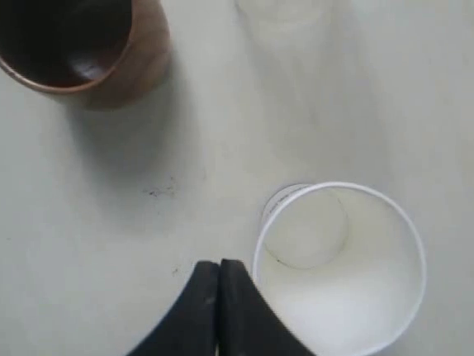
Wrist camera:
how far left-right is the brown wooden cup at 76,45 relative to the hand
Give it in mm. Left: 79 millimeters.
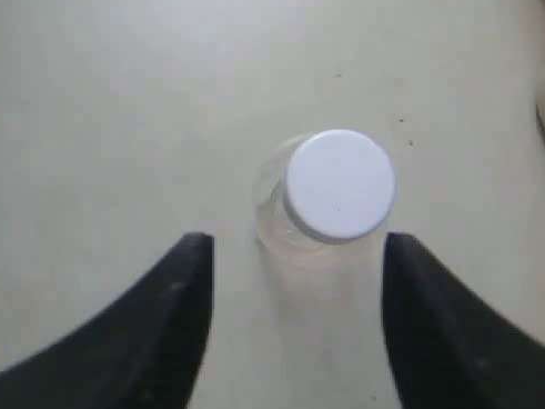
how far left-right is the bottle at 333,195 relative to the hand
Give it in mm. Right: 12 millimeters.
